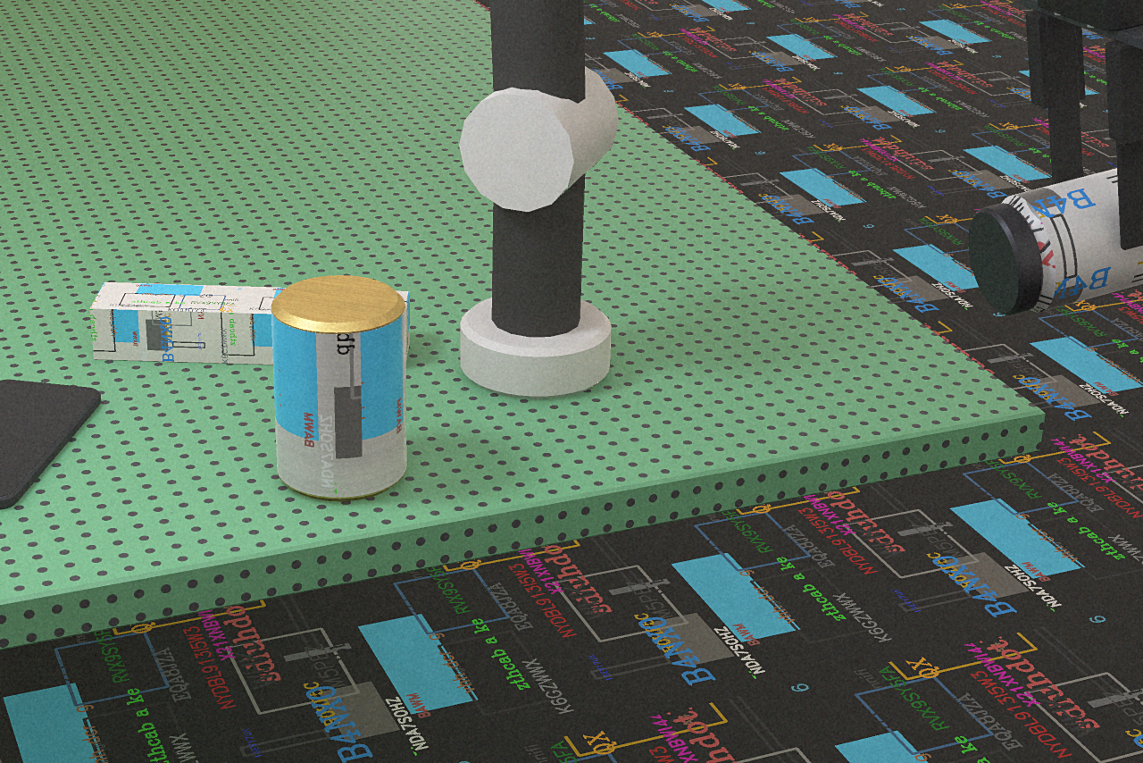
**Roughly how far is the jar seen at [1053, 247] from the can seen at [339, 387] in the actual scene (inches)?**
~15.5 inches

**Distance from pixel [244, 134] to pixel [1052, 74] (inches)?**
~31.0 inches

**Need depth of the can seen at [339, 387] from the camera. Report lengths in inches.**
~44.0 inches

